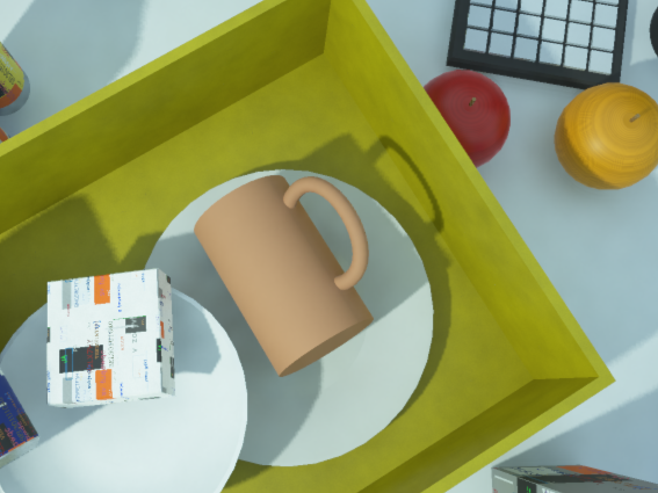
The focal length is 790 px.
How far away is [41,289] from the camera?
1.828 feet

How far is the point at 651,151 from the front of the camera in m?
0.54

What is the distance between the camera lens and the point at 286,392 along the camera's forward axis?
0.55 m

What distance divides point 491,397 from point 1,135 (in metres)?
0.39

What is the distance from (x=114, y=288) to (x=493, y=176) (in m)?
0.29

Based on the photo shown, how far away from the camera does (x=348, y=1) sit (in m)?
0.49

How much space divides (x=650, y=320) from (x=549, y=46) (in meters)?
0.22

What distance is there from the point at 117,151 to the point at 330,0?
177mm

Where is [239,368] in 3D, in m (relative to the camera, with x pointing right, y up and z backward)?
(-0.056, -0.077, -0.496)

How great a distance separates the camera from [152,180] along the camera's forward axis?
576 millimetres

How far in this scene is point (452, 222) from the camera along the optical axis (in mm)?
543

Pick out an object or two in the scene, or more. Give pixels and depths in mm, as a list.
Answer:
- box [110,339]: 476 mm

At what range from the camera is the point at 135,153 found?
56.9cm

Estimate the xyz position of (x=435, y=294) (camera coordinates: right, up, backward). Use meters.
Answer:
(0.077, -0.034, -0.575)

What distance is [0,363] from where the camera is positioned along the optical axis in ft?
1.66
